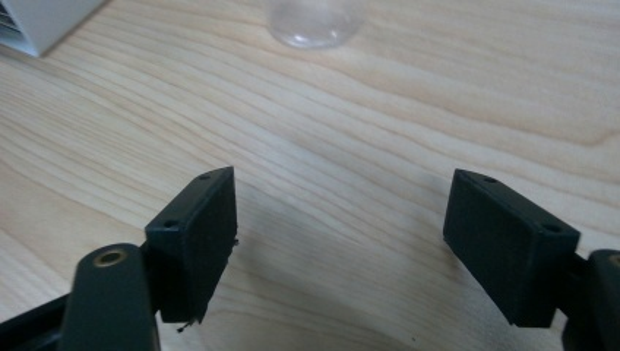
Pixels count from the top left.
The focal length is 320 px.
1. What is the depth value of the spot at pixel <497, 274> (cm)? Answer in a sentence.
The spot at pixel <497, 274> sits 7 cm from the camera.
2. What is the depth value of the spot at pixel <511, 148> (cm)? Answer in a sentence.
The spot at pixel <511, 148> sits 12 cm from the camera.
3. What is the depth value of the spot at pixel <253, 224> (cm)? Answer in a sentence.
The spot at pixel <253, 224> sits 11 cm from the camera.
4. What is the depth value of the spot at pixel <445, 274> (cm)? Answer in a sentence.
The spot at pixel <445, 274> sits 10 cm from the camera.
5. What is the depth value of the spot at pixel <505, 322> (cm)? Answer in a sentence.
The spot at pixel <505, 322> sits 9 cm from the camera.
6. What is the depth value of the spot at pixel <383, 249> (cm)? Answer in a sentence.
The spot at pixel <383, 249> sits 11 cm from the camera.
